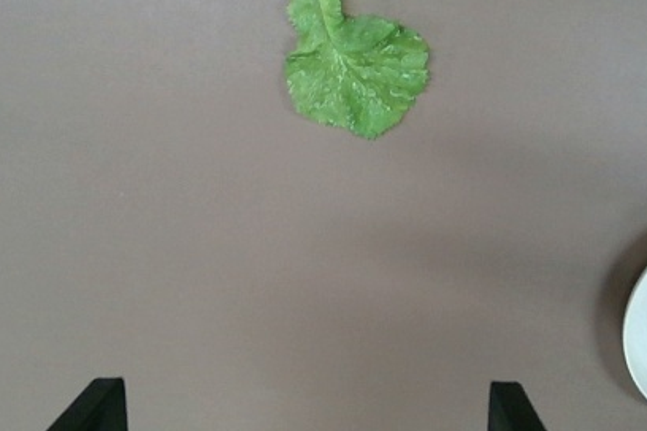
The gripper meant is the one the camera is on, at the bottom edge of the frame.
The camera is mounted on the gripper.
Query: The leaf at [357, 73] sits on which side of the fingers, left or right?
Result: Right
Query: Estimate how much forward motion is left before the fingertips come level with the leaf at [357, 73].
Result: 0.418 m
